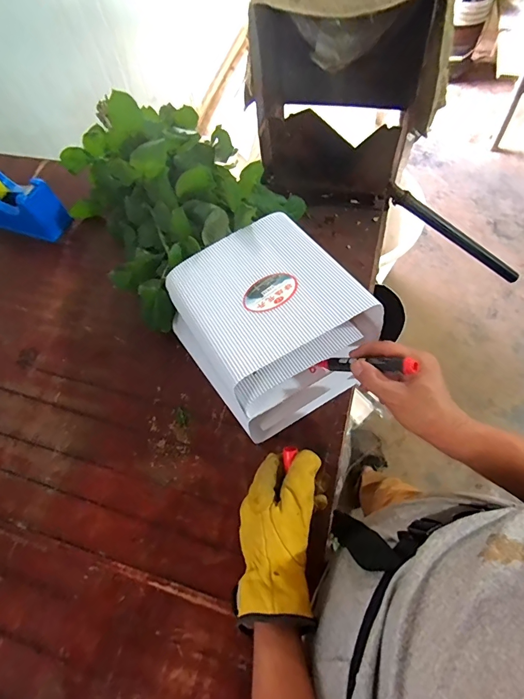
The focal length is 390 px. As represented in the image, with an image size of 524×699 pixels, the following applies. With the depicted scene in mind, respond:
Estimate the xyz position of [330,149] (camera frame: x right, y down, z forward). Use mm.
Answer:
(115, -333, 645)

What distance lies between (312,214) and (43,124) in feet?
3.186

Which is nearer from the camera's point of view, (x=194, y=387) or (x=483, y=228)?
(x=194, y=387)

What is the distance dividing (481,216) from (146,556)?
1.837 meters

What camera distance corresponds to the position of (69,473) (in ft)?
1.741

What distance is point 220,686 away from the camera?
0.410 metres

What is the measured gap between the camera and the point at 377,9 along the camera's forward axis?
0.588 m

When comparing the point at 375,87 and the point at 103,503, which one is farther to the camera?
the point at 375,87

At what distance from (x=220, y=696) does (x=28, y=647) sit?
22.6cm

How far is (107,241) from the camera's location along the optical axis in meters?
0.727

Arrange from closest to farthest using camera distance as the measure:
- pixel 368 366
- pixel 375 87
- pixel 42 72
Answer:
pixel 368 366, pixel 375 87, pixel 42 72

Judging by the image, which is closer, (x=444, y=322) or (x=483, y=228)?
(x=444, y=322)

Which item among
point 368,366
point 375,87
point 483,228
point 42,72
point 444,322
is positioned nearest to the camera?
point 368,366

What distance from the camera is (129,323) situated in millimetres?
633

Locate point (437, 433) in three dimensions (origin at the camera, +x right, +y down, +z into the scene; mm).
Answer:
(171, 82, 377)

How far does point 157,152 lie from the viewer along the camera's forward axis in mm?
560

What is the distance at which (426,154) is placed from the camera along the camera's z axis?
74.32 inches

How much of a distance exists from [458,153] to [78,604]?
87.49 inches

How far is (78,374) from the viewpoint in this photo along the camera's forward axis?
0.597m

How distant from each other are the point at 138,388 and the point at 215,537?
240 mm

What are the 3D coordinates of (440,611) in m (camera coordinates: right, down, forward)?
(0.116, 0.170, 0.251)

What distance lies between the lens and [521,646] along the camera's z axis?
20.6 centimetres

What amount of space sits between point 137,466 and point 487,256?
29.83 inches
